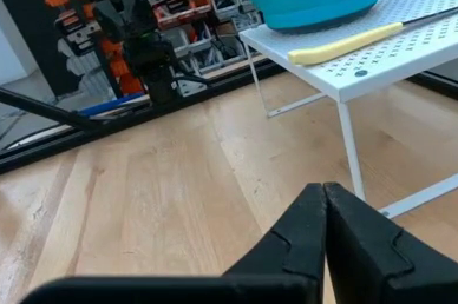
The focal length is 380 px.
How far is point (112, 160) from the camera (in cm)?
61.0
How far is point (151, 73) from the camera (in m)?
0.718
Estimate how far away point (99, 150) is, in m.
0.667
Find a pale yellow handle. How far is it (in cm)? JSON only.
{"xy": [307, 55], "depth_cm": 32.8}
